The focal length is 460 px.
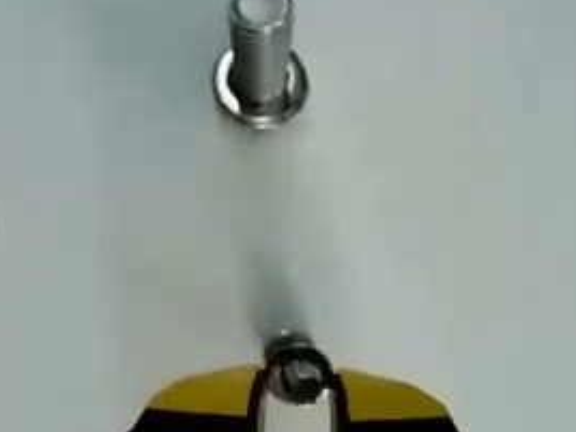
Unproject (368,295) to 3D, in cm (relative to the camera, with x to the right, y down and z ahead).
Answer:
(3.1, 3.1, 17.3)

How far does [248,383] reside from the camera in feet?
0.31

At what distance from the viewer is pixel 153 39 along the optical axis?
187 mm

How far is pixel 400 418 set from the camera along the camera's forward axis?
0.09 meters

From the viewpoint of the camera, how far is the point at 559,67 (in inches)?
7.76

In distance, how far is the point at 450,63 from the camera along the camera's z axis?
193mm

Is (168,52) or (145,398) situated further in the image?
(168,52)

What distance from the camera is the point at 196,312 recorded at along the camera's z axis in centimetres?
16.8

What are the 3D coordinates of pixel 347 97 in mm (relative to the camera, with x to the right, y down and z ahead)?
(25, -49, 186)

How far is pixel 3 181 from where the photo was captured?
17.2 centimetres

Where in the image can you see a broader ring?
[263, 97]

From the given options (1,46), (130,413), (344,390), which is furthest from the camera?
(1,46)

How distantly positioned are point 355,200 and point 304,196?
2.0cm

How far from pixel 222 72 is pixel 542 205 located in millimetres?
151

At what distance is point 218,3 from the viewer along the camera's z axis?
7.54 inches

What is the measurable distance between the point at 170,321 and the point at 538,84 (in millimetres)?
199

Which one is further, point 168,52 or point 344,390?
point 168,52

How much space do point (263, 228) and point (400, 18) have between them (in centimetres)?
11.7
